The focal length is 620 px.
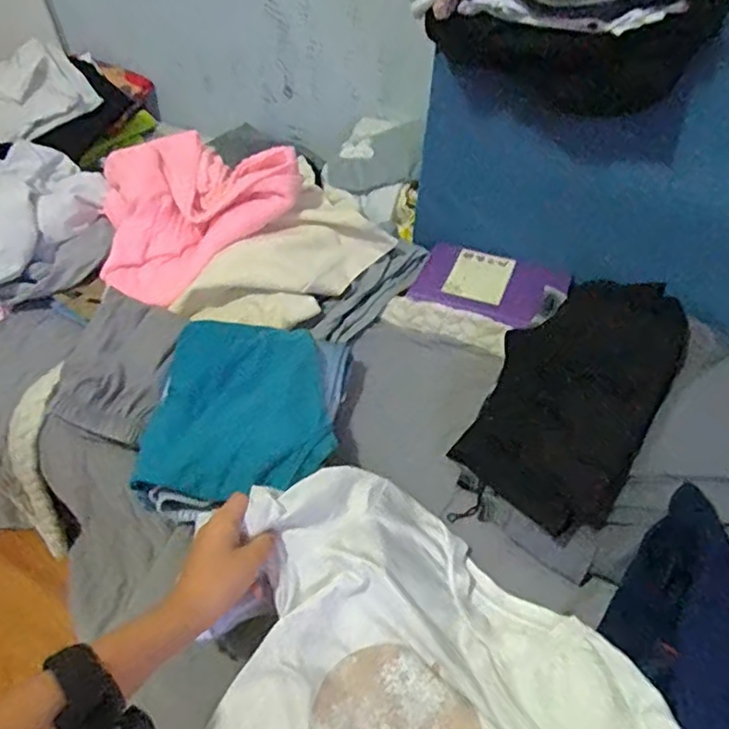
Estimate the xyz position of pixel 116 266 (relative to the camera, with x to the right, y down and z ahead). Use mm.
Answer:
(-350, -137, 879)

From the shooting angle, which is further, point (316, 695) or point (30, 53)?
point (30, 53)

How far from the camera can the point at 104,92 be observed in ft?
3.975

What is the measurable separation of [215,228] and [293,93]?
45.8 cm

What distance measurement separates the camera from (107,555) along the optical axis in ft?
2.676

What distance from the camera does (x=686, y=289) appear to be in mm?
805

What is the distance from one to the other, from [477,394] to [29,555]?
1036mm

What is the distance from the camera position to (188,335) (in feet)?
2.250

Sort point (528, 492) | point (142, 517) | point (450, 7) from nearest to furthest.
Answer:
point (528, 492), point (450, 7), point (142, 517)

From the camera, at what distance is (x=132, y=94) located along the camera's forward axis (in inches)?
49.76

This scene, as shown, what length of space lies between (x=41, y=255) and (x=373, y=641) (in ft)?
2.382

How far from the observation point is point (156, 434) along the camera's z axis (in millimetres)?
625

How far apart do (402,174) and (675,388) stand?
0.503 metres

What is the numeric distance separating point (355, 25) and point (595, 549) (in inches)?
34.78

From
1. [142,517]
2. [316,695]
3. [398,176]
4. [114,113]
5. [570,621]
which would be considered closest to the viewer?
[316,695]

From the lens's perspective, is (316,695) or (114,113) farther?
(114,113)

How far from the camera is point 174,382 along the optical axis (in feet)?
2.195

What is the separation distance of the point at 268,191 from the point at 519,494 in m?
0.497

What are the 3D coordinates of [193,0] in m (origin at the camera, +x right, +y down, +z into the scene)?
(-0.418, -0.892, 1.530)

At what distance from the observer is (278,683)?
0.449 meters

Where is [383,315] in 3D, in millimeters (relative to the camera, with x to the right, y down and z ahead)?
(25, -64, 812)

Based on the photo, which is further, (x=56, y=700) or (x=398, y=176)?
(x=398, y=176)

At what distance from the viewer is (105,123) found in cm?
119.7
